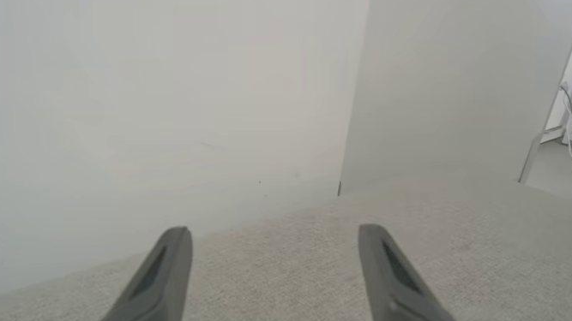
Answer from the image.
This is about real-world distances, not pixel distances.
Measure the point at <84, 4> to the point at <294, 147>, straight line. No need to be exact.
approximately 32 cm

what is distance of the point at <84, 4> to the camera
No need to be exact.
approximately 37 cm

What's the length of the vector from the point at <141, 0> to the point at <450, 250>? No need to be exact.
approximately 35 cm

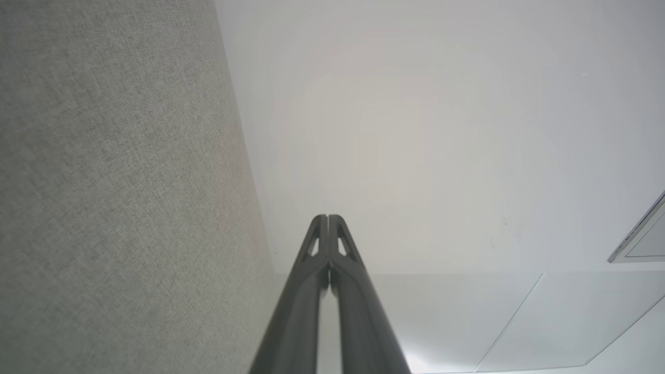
Measure the point at <159, 43> to the point at <80, 300>, straight line. No need to be exact.
approximately 18 cm

what is distance of the point at <213, 278> to the camera
No need to be exact.
approximately 27 cm

What's the length of the vector from the point at <153, 25> to the point at <133, 61>? No need to be exact.
approximately 4 cm

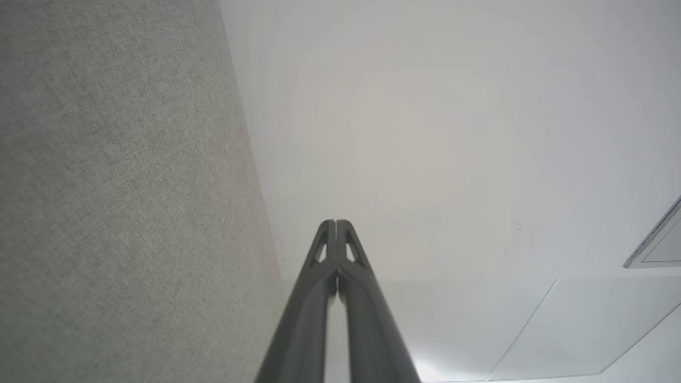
Measure the point at <180, 339> to the point at <175, 219>, straight line. No need to be exact.
approximately 10 cm

what is distance of the point at <213, 102> to the camera
No need to be exact.
approximately 27 cm

What's the length of the vector from the point at <158, 242> to the point at <197, 66>? No need to be exact.
approximately 16 cm

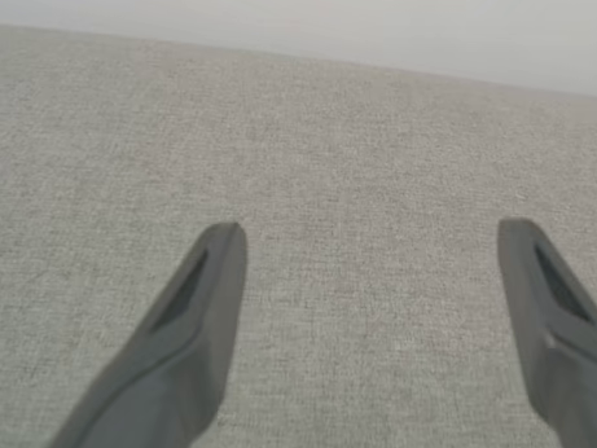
Measure the point at <522, 75> to the point at <416, 96>, straight line. No need to be exact.
approximately 30 cm

what is distance of the point at <316, 48> to the camera
No need to be exact.
approximately 63 cm

What's the length of the vector from the point at <316, 48> to the point at <178, 418>? No need to be exact.
approximately 58 cm

